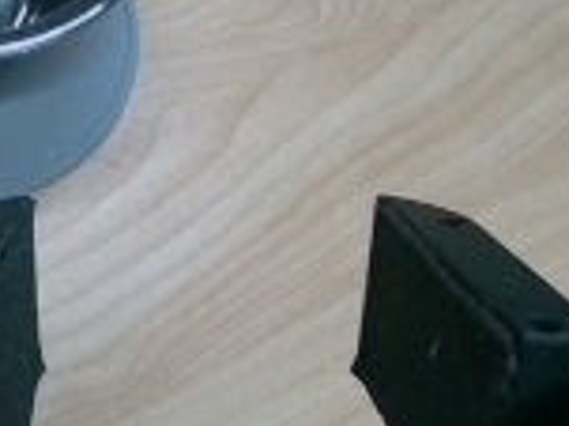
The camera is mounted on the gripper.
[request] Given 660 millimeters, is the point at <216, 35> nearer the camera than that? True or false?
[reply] True
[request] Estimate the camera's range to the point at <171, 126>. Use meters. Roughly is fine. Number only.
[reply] 0.28
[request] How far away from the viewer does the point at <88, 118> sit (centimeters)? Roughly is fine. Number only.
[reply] 26
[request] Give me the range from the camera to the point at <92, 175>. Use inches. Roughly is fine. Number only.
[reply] 10
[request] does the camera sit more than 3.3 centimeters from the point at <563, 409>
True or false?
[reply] True
